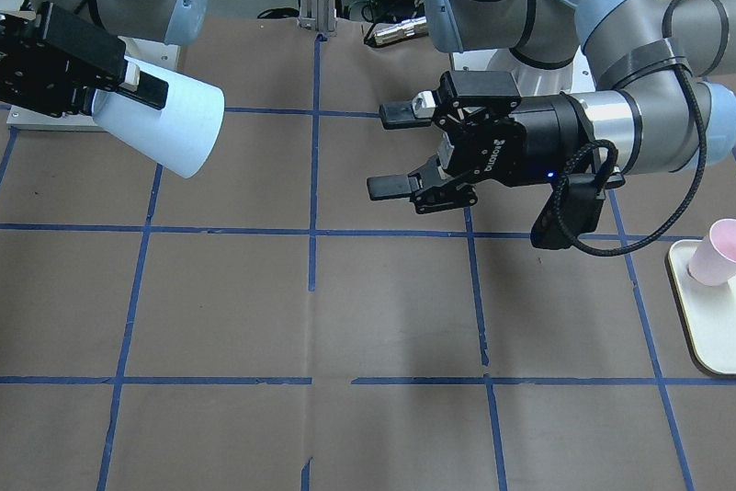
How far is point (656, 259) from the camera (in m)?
0.976
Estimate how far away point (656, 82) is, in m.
0.554
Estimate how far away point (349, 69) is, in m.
1.148
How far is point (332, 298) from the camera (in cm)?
91.6
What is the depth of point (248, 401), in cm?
83.3
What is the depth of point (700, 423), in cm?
85.1
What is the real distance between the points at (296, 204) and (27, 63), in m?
0.568
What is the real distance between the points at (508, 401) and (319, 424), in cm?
25.3
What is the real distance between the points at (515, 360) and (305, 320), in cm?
29.6
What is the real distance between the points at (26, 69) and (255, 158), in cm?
60.2
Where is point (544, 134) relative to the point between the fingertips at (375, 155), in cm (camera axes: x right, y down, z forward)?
13.7, -1.4, -1.3
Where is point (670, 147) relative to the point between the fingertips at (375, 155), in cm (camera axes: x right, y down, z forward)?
25.2, -1.0, 1.3
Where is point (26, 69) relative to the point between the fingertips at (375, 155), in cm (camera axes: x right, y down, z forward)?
-24.2, -4.0, -9.3
